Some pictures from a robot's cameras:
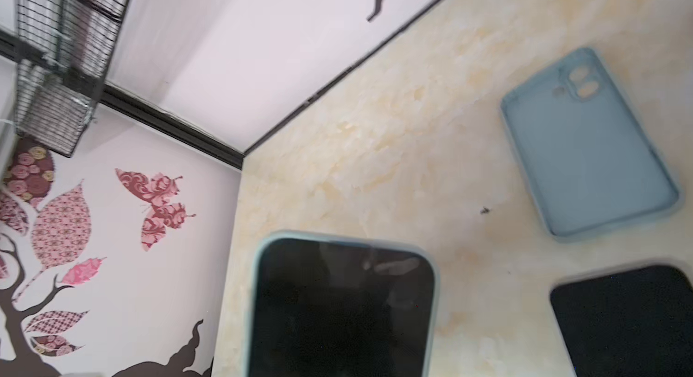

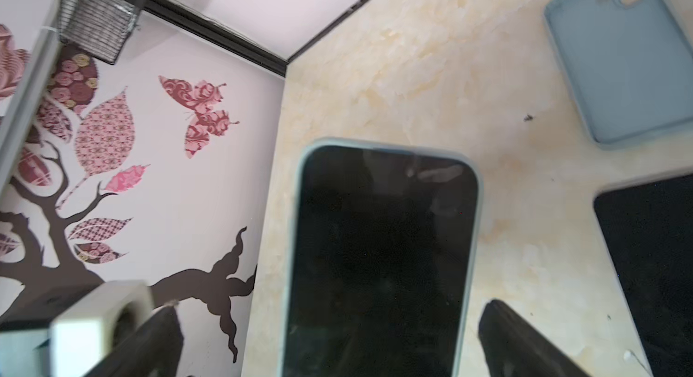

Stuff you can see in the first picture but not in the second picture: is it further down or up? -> up
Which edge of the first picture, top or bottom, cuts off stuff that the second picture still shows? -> bottom
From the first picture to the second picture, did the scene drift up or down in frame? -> up
